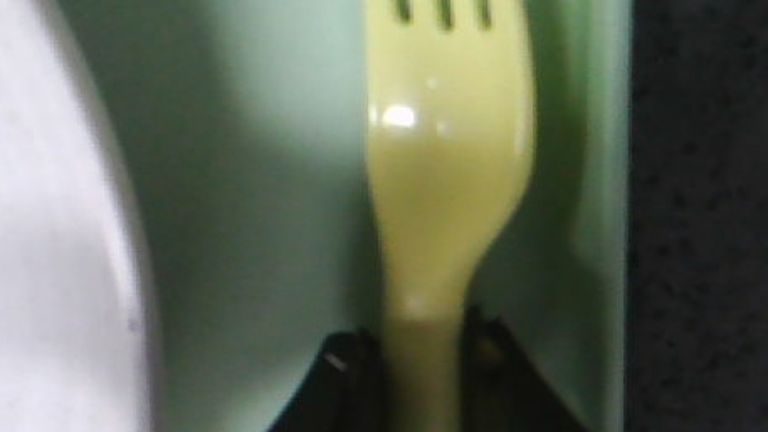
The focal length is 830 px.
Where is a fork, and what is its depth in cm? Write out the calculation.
Pixel: (449, 138)
Endpoints: (373, 209), (515, 209)
Size in pixels = 515 - 373 = 142 px
Actual size ≈ 1.8 cm
Depth = focal length * actual size / size in pixels = 830 * 1.8 / 142 = 10.5 cm
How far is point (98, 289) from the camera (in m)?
0.111
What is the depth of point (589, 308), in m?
0.121
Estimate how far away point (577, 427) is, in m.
0.086
